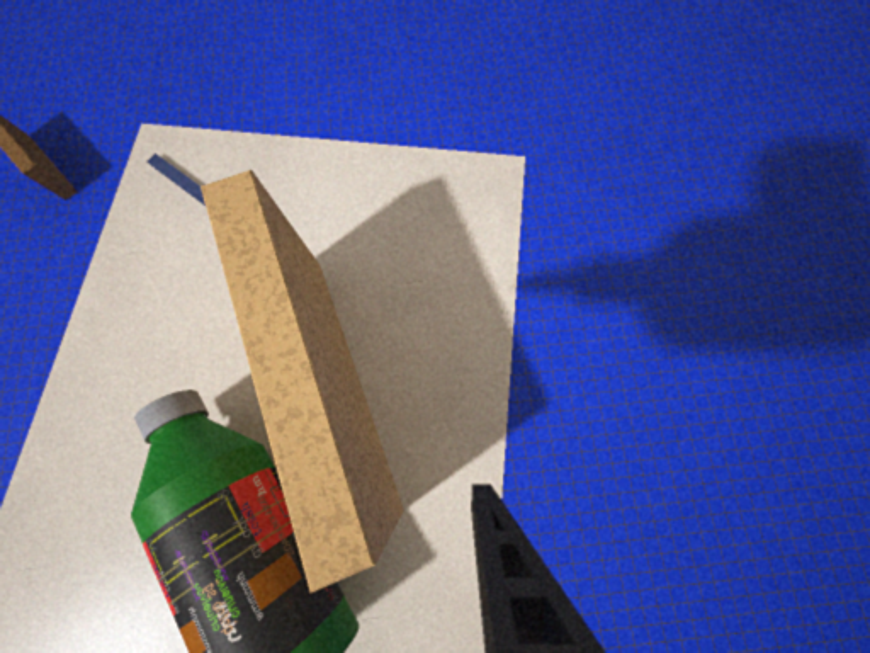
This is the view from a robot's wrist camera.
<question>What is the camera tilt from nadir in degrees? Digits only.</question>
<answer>15</answer>
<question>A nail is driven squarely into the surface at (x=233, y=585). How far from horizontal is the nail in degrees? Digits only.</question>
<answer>75</answer>
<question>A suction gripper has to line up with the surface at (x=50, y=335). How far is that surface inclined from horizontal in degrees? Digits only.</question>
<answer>0</answer>
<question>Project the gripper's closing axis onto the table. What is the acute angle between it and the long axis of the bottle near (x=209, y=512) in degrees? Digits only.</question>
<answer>56</answer>
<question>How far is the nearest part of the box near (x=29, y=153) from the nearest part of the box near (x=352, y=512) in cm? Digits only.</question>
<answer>16.8</answer>
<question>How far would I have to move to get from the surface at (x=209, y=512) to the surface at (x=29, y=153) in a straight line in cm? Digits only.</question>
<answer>26.8</answer>
